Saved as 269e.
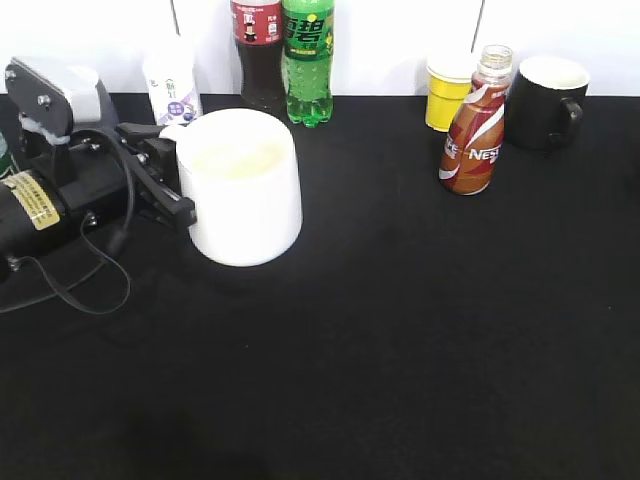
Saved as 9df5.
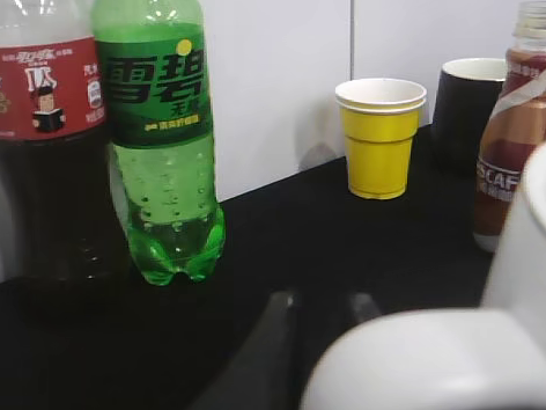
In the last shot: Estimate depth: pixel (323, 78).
19 inches
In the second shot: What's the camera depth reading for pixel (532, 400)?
3 inches
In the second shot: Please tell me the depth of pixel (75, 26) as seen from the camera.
11 inches
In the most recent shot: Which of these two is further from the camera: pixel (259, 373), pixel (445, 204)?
Pixel (445, 204)
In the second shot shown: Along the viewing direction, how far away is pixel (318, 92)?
20 inches
